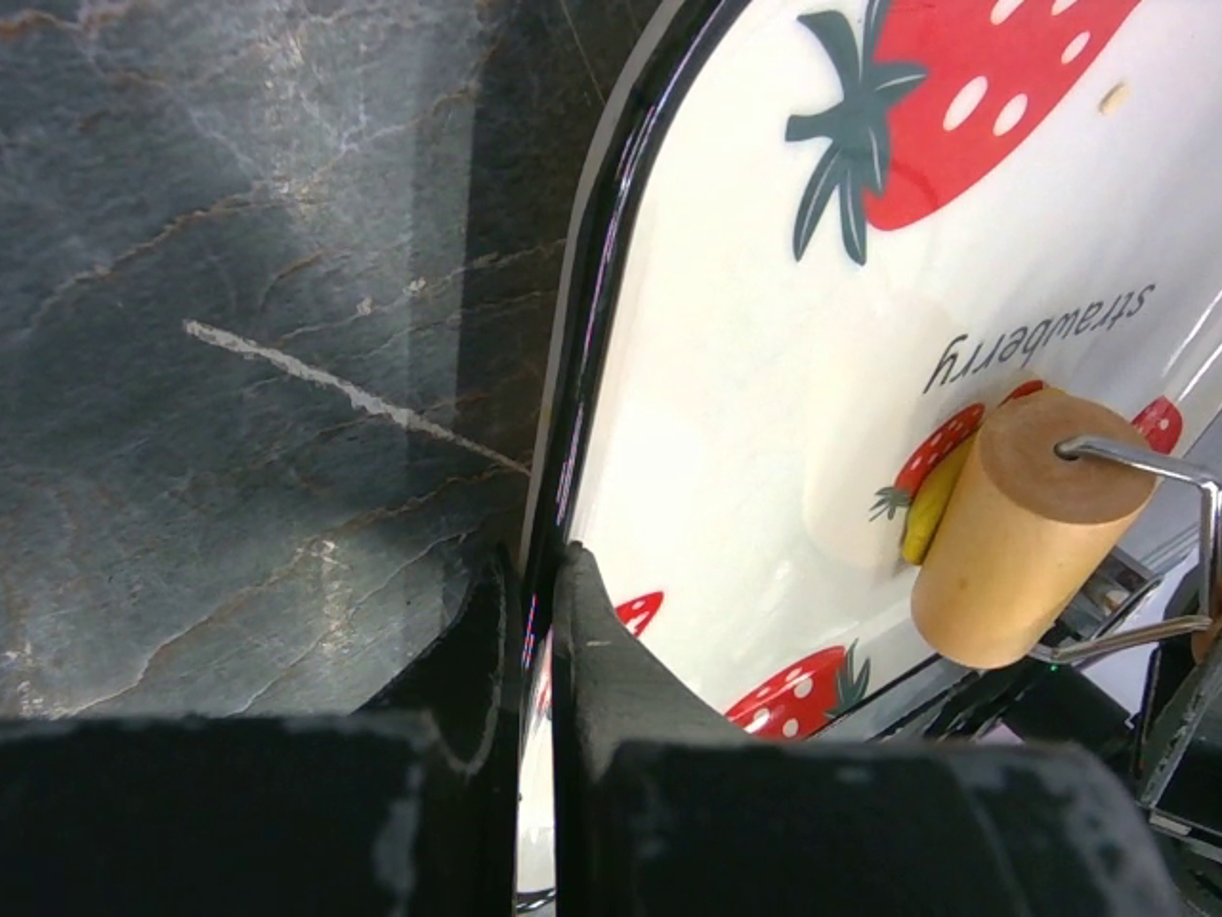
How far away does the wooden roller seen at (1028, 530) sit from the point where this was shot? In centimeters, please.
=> 21.3 centimeters.
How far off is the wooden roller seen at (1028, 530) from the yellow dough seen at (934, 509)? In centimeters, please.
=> 4.4 centimeters.
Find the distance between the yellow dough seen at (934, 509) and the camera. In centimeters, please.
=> 25.7 centimeters.
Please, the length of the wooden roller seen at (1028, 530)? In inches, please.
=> 3.4 inches.
